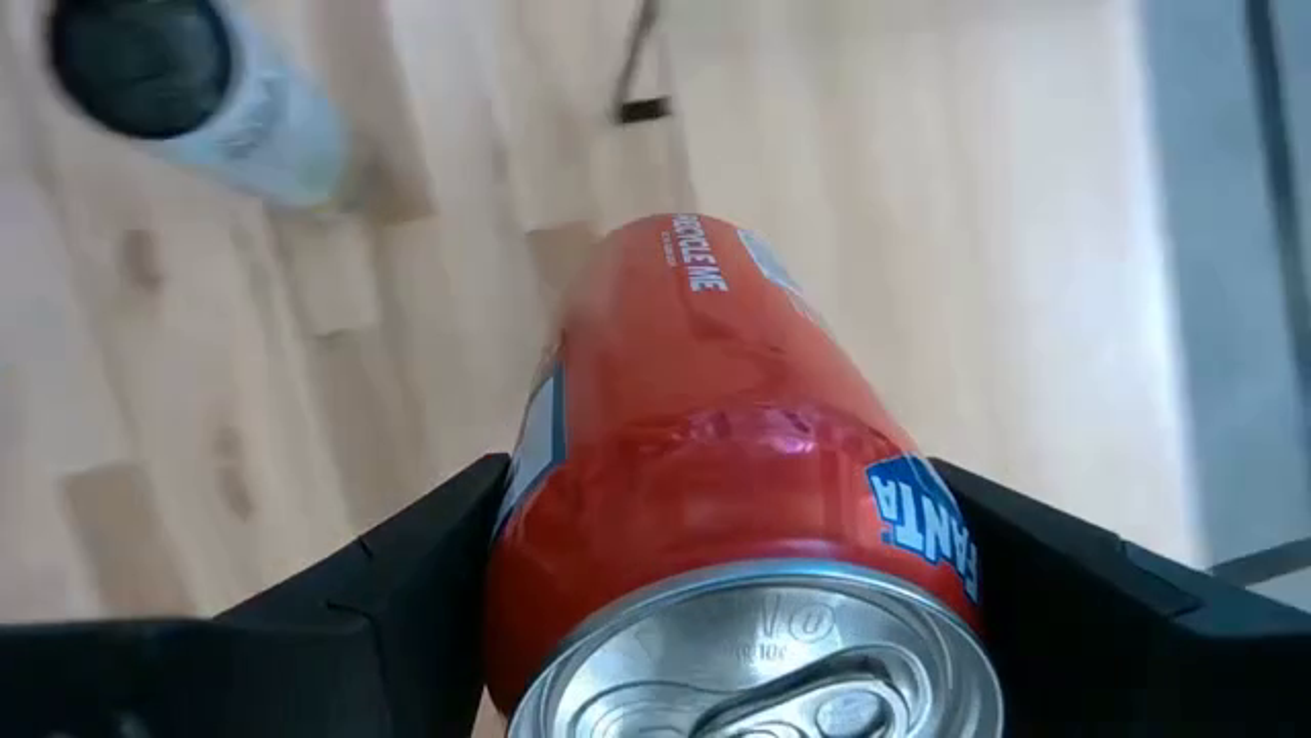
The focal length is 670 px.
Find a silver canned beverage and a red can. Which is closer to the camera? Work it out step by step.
Silver canned beverage: at (166, 64), depth ≈ 20.3 cm
Red can: at (734, 546), depth ≈ 6.7 cm
Compare the depths: 6.7 < 20.3
Closer: red can
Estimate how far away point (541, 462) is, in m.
0.082
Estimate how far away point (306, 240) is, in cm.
35.7
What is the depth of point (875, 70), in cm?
24.8
